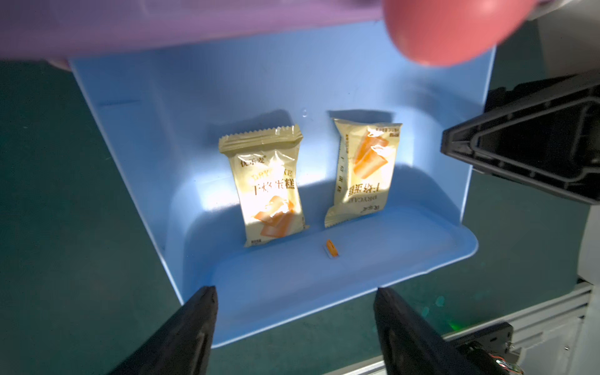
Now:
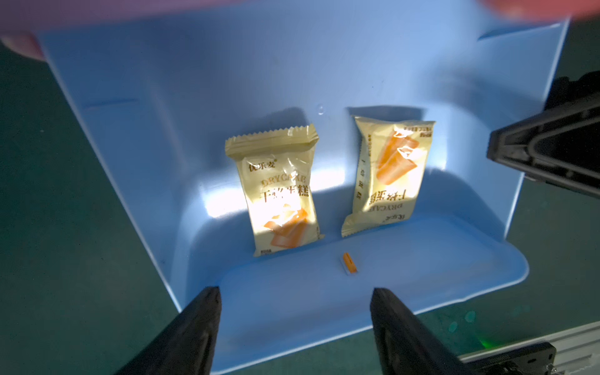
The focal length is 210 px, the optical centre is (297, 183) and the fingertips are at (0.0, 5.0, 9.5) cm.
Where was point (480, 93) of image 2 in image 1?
[438, 100]
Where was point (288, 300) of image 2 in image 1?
[272, 283]
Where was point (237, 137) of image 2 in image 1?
[230, 136]
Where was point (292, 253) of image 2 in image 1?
[281, 242]
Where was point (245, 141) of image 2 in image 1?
[237, 140]
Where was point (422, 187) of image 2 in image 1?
[393, 181]
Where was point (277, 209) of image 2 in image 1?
[267, 201]
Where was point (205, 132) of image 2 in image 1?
[200, 130]
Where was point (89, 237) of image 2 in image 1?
[77, 233]
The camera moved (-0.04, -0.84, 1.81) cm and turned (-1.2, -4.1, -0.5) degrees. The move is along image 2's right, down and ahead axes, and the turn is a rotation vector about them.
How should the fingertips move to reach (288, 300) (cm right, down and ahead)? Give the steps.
In image 1: (272, 283)
Lens distortion: small
With the camera's turn undone = (272, 283) rotated by (1.2, 4.1, 0.5) degrees = (286, 277)
Parallax in y = 277 − 300 = -23 px
Pixels from centre = 277 − 183 = 94 px
Depth = (focal length × move down − pixels from centre × move ahead) / parallax = (210 × (-0.84) − 94 × 1.81) / (-23) = (-176.4 − 170.14) / (-23) = -346.54 / (-23) = 15.1 cm
Right of the camera ≈ -0.6 cm
Down from the camera ≈ 7.9 cm
From the fingertips = (right, down, depth) − fingertips = (-0.6, 7.9, 15.1) − (0.0, 5.0, 9.5) = (-0.6, 2.9, 5.6) cm
Is that point where the fingertips would close? no
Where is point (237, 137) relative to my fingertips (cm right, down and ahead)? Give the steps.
In image 1: (230, 136)
Lens distortion: small
With the camera's turn undone = (230, 136) rotated by (1.2, 4.1, 0.5) degrees = (246, 132)
Parallax in x = 246 − 237 = 9 px, too small to triangulate
Depth by eye ≈ 13.8 cm
Right of the camera ≈ -3.9 cm
Down from the camera ≈ -2.8 cm
From the fingertips = (right, down, depth) − fingertips = (-3.9, -2.8, 13.8) − (0.0, 5.0, 9.5) = (-3.9, -7.8, 4.3) cm
Is that point where the fingertips would close? no
